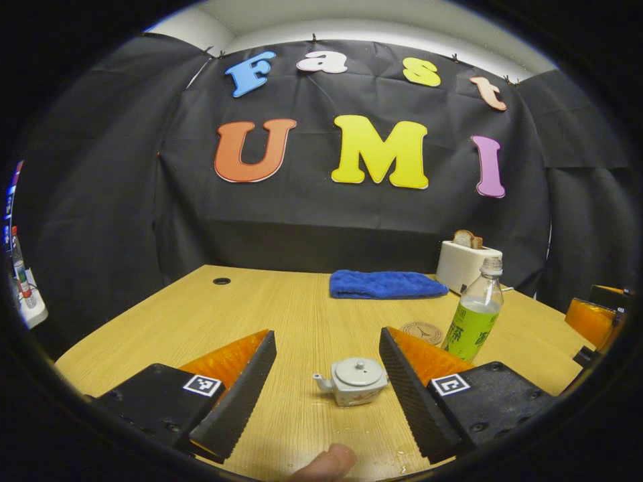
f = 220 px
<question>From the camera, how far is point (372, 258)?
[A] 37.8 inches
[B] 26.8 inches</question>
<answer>B</answer>
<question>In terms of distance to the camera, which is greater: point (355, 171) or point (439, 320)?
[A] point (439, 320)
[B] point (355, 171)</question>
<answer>B</answer>
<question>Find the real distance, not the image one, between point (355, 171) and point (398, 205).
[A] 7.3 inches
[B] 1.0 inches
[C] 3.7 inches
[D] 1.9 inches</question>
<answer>A</answer>
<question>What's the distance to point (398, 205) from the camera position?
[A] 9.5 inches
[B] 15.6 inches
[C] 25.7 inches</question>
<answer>C</answer>
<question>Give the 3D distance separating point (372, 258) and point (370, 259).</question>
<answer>0.3 inches</answer>
